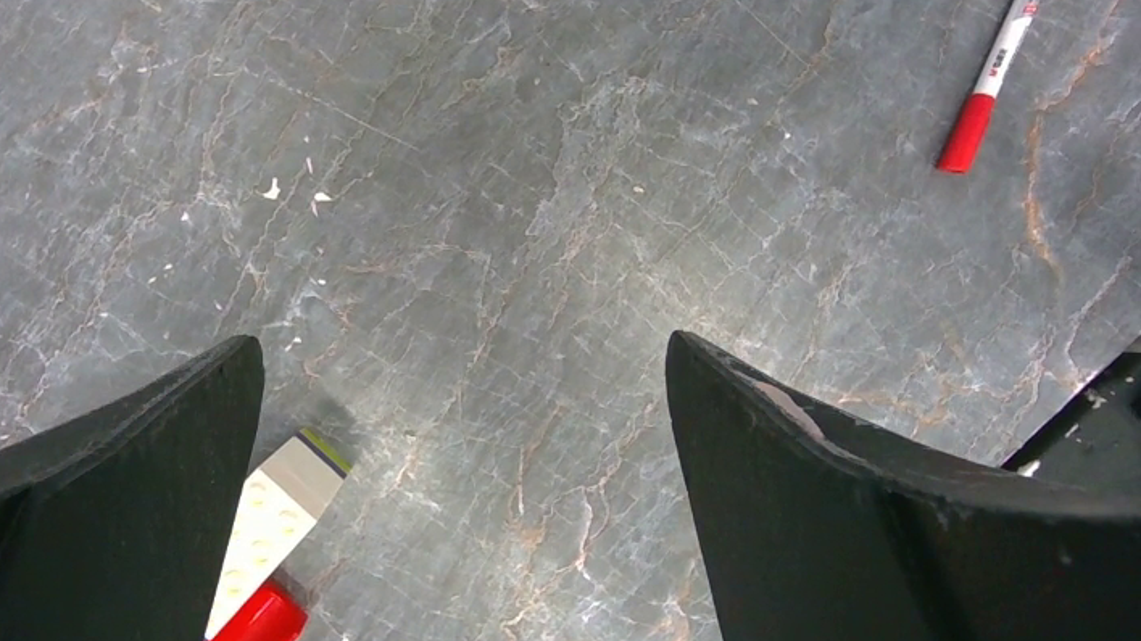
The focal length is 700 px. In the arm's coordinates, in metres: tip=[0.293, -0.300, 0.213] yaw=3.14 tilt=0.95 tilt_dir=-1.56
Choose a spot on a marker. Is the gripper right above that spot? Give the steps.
Marker: pixel (974, 118)
Going straight down, the gripper lands at: (473, 330)
Error right in the picture: about 0.248 m
Error up in the picture: about 0.102 m
Picture right, in the arm's axes = (cos(yaw), sin(yaw)) = (cos(3.14), sin(3.14)) = (-1.000, 0.002)
Picture up, in the arm's axes = (-sin(yaw), cos(yaw)) = (-0.002, -1.000)
Move = error right * picture right + error up * picture up = 0.248 * (-1.000, 0.002) + 0.102 * (-0.002, -1.000) = (-0.248, -0.102) m
Goal = tip + move = (0.293, -0.300) + (-0.248, -0.102) = (0.045, -0.402) m
Distance to move = sqrt((-0.248)^2 + (-0.102)^2) = 0.268 m
Lined up (within 0.02 m)? 0.268 >= 0.02, so no
